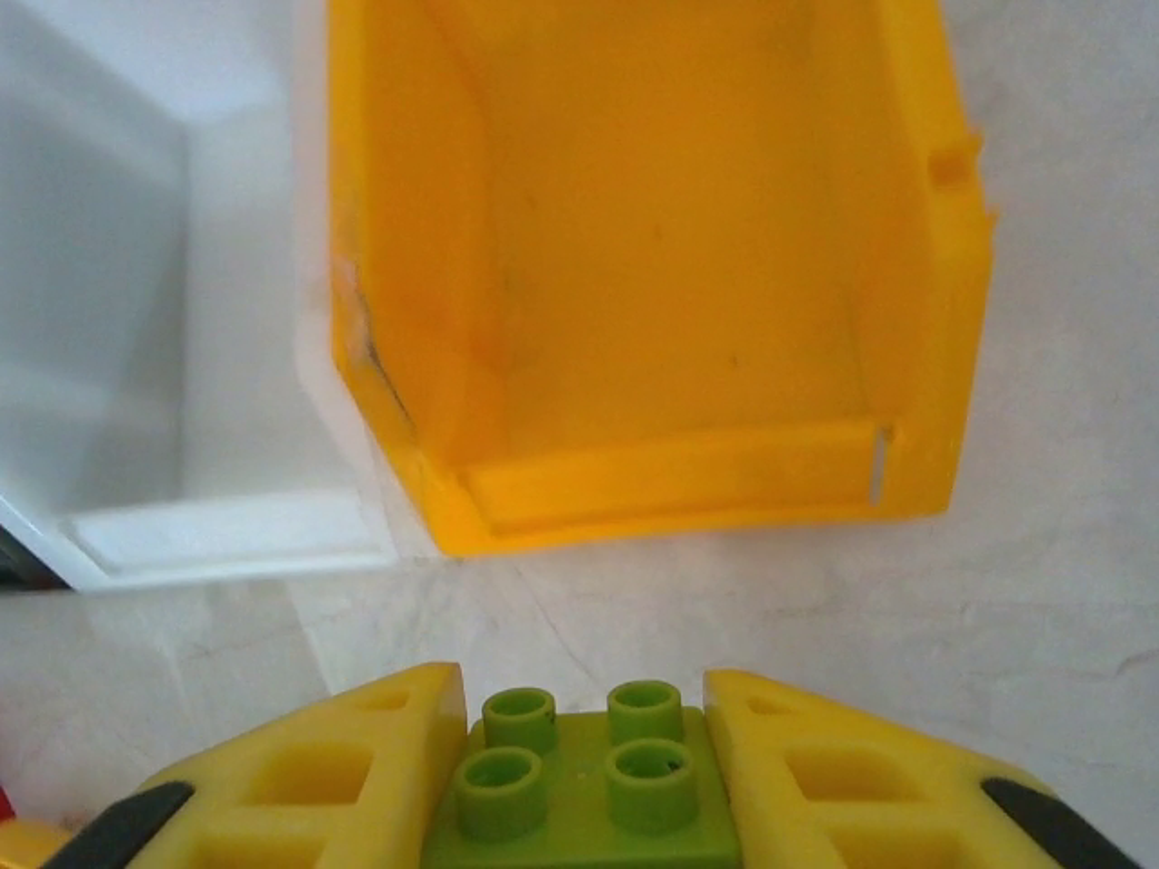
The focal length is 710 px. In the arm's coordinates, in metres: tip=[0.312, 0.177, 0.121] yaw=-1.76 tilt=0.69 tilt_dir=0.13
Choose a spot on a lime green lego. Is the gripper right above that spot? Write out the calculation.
Lime green lego: pixel (589, 793)
Spot straight below the gripper: (582, 705)
Error right in the picture ≈ 0.006 m
Error up in the picture ≈ -0.005 m
Picture right, in the arm's axes = (cos(yaw), sin(yaw)) = (cos(-1.76), sin(-1.76)) = (-0.188, -0.982)
Picture up, in the arm's axes = (-sin(yaw), cos(yaw)) = (0.982, -0.188)
Move = error right * picture right + error up * picture up = 0.006 * (-0.188, -0.982) + (-0.005) * (0.982, -0.188) = (-0.006, -0.005) m
Target = tip + move = (0.312, 0.177) + (-0.006, -0.005) = (0.306, 0.172) m
Distance to move = sqrt((-0.006)^2 + (-0.005)^2) = 0.008 m
Lined up (within 0.02 m)? 0.008 < 0.02, so yes
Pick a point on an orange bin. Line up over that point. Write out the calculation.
Orange bin: pixel (652, 272)
Spot straight below the gripper: (582, 705)
Error right in the picture ≈ -0.003 m
Error up in the picture ≈ 0.103 m
Picture right, in the arm's axes = (cos(yaw), sin(yaw)) = (cos(-1.76), sin(-1.76)) = (-0.188, -0.982)
Picture up, in the arm's axes = (-sin(yaw), cos(yaw)) = (0.982, -0.188)
Move = error right * picture right + error up * picture up = -0.003 * (-0.188, -0.982) + 0.103 * (0.982, -0.188) = (0.102, -0.016) m
Target = tip + move = (0.312, 0.177) + (0.102, -0.016) = (0.414, 0.161) m
Distance to move = sqrt(0.102^2 + (-0.016)^2) = 0.103 m
Already lined up (within 0.02 m)? 0.103 >= 0.02, so no
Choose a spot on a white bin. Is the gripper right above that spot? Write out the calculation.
White bin: pixel (109, 362)
Spot straight below the gripper: (582, 705)
Error right in the picture ≈ -0.172 m
Error up in the picture ≈ 0.083 m
Picture right, in the arm's axes = (cos(yaw), sin(yaw)) = (cos(-1.76), sin(-1.76)) = (-0.188, -0.982)
Picture up, in the arm's axes = (-sin(yaw), cos(yaw)) = (0.982, -0.188)
Move = error right * picture right + error up * picture up = -0.172 * (-0.188, -0.982) + 0.083 * (0.982, -0.188) = (0.114, 0.153) m
Target = tip + move = (0.312, 0.177) + (0.114, 0.153) = (0.426, 0.330) m
Distance to move = sqrt(0.114^2 + 0.153^2) = 0.191 m
Lined up (within 0.02 m)? 0.191 >= 0.02, so no
